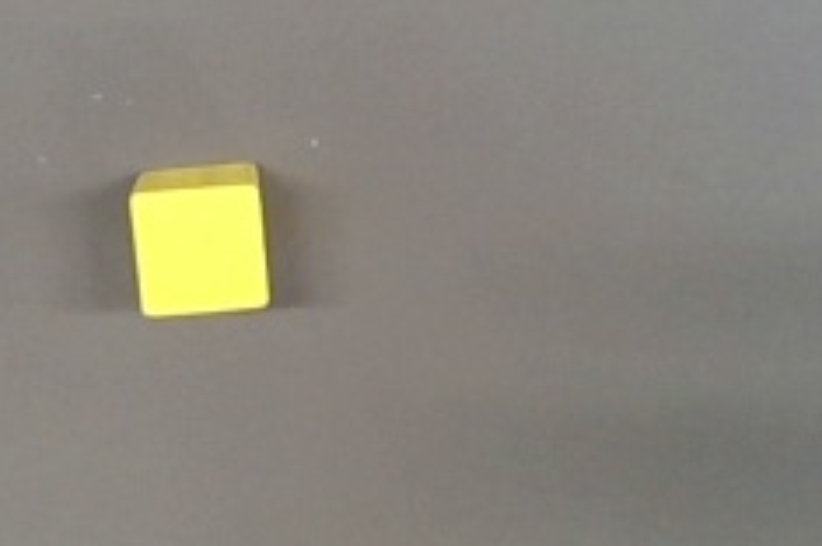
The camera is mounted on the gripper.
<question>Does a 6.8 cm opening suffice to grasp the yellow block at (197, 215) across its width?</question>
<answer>yep</answer>
